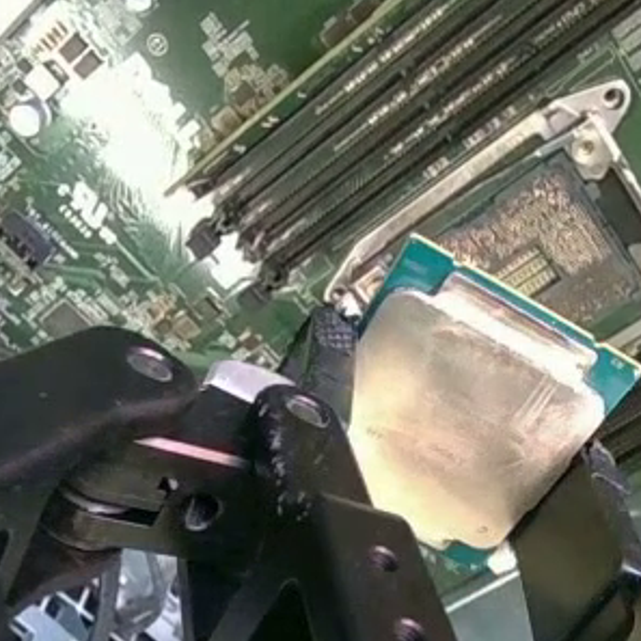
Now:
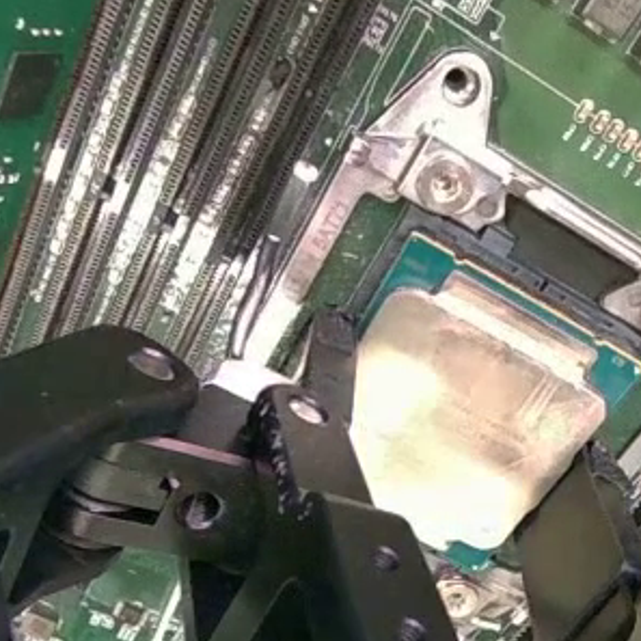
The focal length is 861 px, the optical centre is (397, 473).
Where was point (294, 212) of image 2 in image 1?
[493, 128]
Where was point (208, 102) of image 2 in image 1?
[481, 48]
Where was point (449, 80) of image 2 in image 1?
[606, 95]
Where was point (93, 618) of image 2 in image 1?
[224, 338]
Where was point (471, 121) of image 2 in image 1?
[609, 120]
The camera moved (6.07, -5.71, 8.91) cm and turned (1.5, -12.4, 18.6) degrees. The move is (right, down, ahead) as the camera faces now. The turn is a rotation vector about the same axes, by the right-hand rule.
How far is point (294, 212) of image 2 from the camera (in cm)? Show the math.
In image 1: (493, 128)
Lens distortion: small
With the camera's turn undone = (493, 128) rotated by (-1.5, 12.4, -18.6) degrees = (567, 99)
Disparity in x = 567 − 294 = 273 px
Pixels from centre = 567 − 397 = 170 px
Depth = (focal length × move right − pixels from centre × move ahead) / disparity = (861 × 6.07 − 170 × 8.91) / 273 = (5226.27 − 1514.7) / 273 = 3711.57 / 273 = 13.6 cm
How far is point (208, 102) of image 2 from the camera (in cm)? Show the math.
In image 1: (481, 48)
Lens distortion: small
With the camera's turn undone = (481, 48) rotated by (-1.5, 12.4, -18.6) degrees = (528, 29)
Disparity in x = 528 − 208 = 320 px
Pixels from centre = 528 − 397 = 131 px
Depth = (focal length × move right − pixels from centre × move ahead) / disparity = (861 × 6.07 − 131 × 8.91) / 320 = (5226.27 − 1167.21) / 320 = 4059.06 / 320 = 12.7 cm
